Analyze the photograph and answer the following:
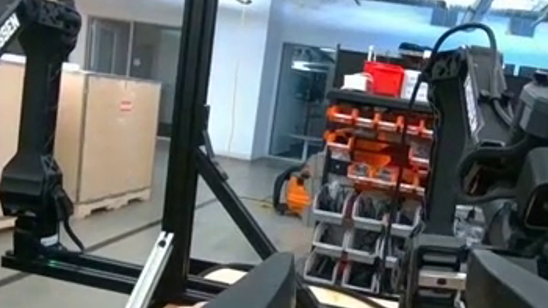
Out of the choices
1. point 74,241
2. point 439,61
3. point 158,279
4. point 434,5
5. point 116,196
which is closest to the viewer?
point 439,61

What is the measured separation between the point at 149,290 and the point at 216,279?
147 mm

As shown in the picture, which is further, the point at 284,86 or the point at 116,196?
the point at 284,86

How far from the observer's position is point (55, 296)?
283.3 centimetres

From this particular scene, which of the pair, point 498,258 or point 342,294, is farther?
point 342,294

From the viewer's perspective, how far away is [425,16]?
516.6 centimetres

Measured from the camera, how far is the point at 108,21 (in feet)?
17.733

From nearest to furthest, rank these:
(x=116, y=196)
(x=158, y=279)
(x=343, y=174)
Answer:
1. (x=158, y=279)
2. (x=343, y=174)
3. (x=116, y=196)

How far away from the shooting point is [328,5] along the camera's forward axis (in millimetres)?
5401

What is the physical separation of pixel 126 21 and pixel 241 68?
4.042ft

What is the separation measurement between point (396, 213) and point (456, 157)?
1.680 m

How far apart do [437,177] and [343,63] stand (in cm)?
417.0

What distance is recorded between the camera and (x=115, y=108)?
394.5 centimetres

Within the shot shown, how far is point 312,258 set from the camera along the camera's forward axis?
2.444m

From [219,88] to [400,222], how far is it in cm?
377.9

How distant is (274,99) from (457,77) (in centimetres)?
504.2

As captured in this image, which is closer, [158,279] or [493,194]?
[493,194]

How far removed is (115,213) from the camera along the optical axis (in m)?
4.255

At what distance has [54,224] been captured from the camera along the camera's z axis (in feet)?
2.748

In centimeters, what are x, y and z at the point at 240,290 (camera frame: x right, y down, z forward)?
(-0.5, 2.3, 8.4)

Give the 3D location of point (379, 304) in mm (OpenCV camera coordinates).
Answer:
(171, 243, 792)

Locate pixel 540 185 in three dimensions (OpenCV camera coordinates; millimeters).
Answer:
(164, 19, 294)

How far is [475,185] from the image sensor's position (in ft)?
1.357
